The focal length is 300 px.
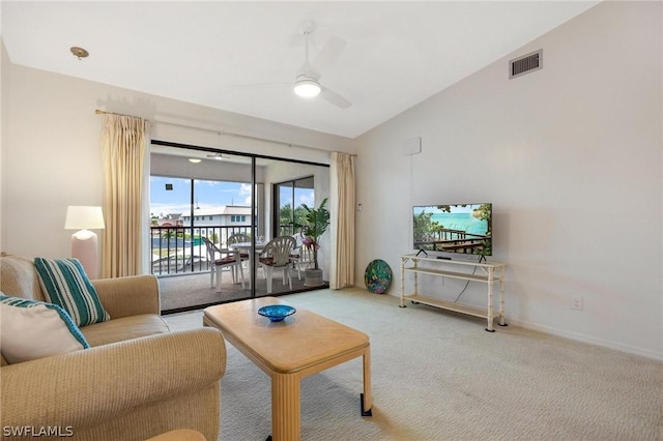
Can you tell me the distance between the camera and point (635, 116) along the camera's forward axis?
2.55 metres

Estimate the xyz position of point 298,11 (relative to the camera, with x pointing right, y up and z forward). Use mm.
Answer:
(-265, 1698, 2432)

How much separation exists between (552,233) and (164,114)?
4361 mm

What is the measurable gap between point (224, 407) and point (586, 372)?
2.59 metres

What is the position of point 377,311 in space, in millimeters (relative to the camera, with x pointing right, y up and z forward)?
(579, -1138, 3754)

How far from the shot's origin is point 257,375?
2219mm

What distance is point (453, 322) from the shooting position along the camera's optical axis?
3.32 meters

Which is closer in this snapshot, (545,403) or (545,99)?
(545,403)

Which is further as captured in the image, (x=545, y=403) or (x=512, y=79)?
(x=512, y=79)

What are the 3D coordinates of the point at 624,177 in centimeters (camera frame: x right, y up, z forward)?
(255, 37, 260)

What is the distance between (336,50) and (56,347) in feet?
7.62

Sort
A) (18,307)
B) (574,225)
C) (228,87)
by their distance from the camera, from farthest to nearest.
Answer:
(228,87) > (574,225) > (18,307)

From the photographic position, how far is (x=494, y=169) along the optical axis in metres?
3.42

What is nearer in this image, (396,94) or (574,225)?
(574,225)

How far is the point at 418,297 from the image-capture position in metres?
3.80

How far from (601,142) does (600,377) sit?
1.99 m

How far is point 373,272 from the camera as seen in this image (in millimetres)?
4656

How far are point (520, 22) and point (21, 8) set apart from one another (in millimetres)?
4111

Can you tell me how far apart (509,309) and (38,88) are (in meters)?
5.22

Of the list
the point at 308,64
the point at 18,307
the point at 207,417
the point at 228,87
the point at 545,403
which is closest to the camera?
the point at 18,307

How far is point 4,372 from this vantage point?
88 centimetres

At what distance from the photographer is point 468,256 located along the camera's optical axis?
11.6 ft

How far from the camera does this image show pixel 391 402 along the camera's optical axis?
6.16 feet
